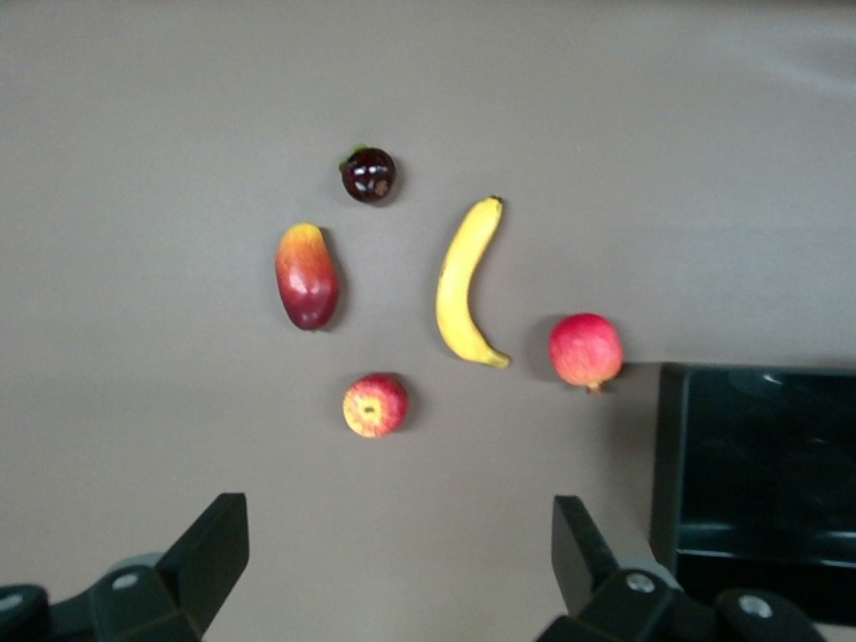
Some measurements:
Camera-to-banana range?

around 56.6 cm

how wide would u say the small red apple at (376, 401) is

around 7.2 cm

